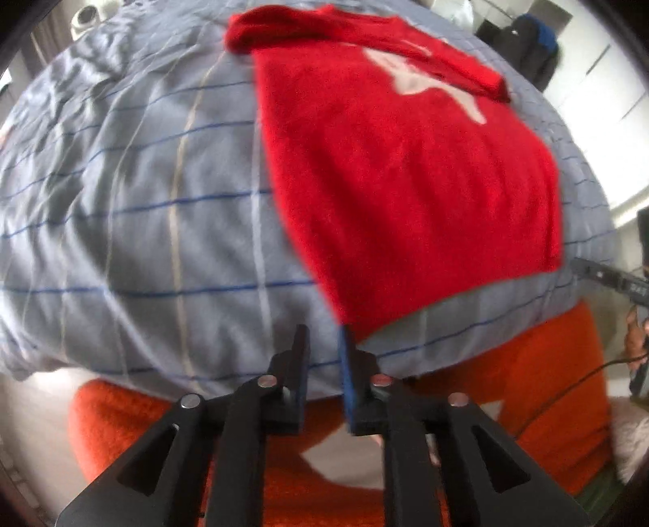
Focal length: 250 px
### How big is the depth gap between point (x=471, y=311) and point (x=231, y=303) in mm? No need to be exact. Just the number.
27

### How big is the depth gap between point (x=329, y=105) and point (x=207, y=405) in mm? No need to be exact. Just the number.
68

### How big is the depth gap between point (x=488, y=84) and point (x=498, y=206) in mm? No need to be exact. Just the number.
54

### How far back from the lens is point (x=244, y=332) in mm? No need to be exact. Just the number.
107

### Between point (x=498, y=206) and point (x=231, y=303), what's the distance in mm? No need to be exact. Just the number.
178

